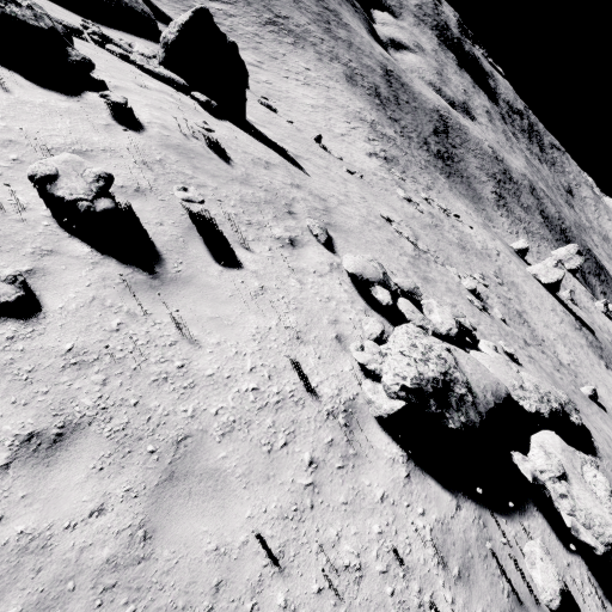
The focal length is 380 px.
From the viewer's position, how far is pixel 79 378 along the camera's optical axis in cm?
402

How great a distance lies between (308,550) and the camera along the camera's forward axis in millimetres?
4031

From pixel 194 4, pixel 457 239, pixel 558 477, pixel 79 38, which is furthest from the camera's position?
pixel 194 4

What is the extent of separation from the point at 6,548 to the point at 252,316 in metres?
3.48

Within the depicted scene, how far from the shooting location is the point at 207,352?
487 cm

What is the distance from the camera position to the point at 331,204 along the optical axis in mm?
12191

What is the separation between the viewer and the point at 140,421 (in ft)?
13.3

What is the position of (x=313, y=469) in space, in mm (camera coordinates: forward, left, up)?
(4548, -95, -1878)

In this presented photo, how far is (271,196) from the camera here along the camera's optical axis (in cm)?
927

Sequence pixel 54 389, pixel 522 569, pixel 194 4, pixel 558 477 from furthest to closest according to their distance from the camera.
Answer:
pixel 194 4 > pixel 558 477 > pixel 522 569 > pixel 54 389

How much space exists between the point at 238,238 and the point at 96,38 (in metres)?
11.2

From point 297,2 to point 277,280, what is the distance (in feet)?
216

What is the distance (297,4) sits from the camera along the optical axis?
54.6 metres

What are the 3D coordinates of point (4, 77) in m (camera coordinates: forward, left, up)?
(6.84, 5.44, 4.15)

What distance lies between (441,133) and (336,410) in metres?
81.5

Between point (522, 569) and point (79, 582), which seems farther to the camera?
point (522, 569)

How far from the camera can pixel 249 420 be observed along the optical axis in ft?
14.9

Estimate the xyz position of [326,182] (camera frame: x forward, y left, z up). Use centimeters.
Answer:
(1482, -83, 491)

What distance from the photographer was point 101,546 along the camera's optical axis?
3.38 meters

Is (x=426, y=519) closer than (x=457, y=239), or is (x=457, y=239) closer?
(x=426, y=519)

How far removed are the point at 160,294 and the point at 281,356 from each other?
185 centimetres

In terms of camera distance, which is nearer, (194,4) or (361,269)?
(361,269)

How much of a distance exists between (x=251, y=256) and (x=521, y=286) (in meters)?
26.9
